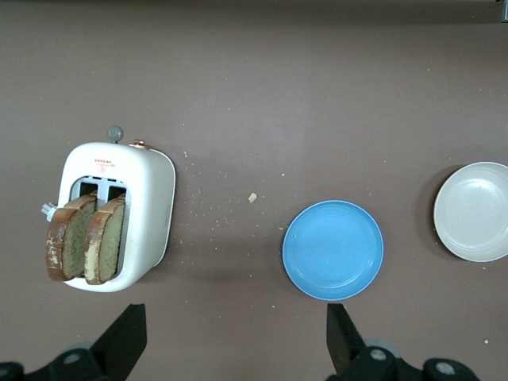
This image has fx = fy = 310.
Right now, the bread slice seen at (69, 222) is 12.5 in from the gripper tips.
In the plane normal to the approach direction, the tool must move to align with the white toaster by 6.5 in left and 2.8 in up.
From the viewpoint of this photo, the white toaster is 17.4 in away.
